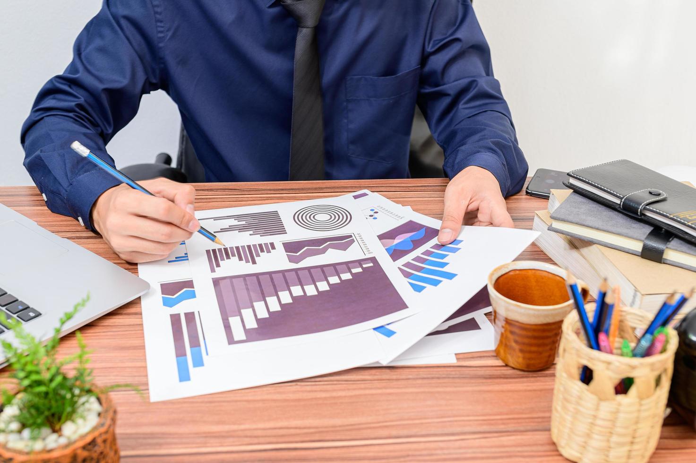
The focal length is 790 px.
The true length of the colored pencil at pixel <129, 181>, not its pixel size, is 19.2 centimetres.
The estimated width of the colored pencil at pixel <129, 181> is 0.7 centimetres.
